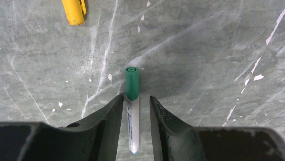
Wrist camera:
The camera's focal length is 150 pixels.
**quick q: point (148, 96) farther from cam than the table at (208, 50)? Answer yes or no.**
yes

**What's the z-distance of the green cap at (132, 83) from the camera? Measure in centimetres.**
13.3 cm

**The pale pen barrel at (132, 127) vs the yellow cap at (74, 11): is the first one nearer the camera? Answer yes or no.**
no

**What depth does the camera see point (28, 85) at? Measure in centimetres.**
14.3 cm

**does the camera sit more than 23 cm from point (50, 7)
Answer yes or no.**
no

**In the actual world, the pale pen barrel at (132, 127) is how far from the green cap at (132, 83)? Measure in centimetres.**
5.8 cm

